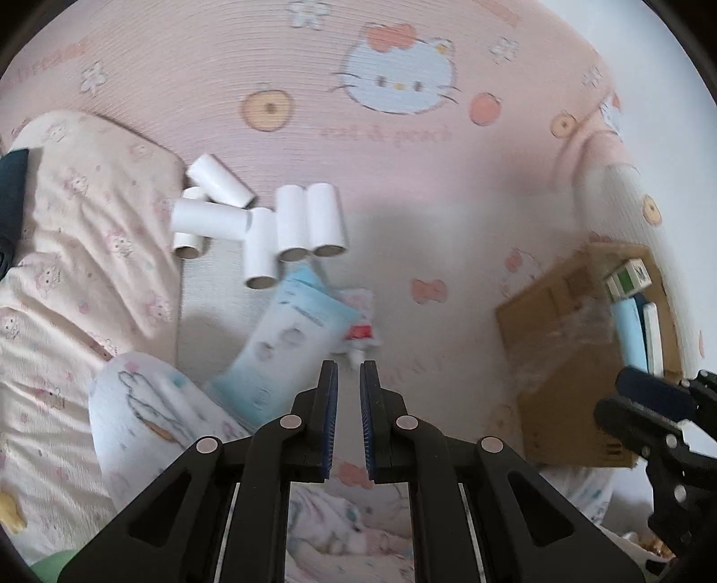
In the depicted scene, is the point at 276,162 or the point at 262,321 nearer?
the point at 262,321

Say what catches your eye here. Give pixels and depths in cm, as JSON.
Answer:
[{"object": "white rolls", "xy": [269, 224], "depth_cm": 34.0}, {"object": "blue pouch", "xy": [287, 328], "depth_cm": 28.5}, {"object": "small red-and-white sachet", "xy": [361, 323], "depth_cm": 33.3}]

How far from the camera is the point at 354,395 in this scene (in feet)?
1.028

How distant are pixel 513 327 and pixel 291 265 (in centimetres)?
30.8

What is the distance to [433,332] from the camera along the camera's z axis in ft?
1.167

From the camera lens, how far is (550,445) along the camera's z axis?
24.9 cm

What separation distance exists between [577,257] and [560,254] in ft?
1.021

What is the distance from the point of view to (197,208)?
30.9cm

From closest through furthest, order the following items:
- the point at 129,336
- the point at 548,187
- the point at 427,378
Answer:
the point at 129,336 → the point at 427,378 → the point at 548,187

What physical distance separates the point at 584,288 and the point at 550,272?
0.053m

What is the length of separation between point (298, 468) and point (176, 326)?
30.8 cm

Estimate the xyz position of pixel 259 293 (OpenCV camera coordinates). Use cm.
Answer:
(-11.9, -0.3, 33.6)

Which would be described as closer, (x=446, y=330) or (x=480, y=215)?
(x=446, y=330)

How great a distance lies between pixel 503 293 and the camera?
395 mm

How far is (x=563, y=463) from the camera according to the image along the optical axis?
22.1 centimetres

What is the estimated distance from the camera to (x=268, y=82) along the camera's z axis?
252 millimetres

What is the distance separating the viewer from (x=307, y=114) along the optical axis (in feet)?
0.990

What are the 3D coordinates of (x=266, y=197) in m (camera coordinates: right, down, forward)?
(-0.123, -0.141, 0.363)
